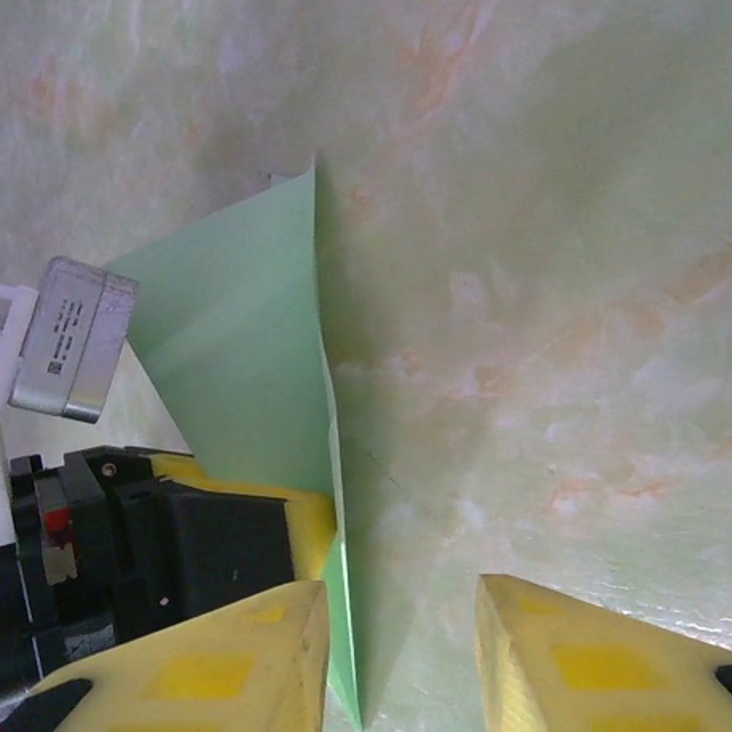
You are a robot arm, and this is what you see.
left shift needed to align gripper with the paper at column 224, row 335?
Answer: Yes.
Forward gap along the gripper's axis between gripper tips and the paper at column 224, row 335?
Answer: The paper at column 224, row 335 is 15.5 centimeters ahead.
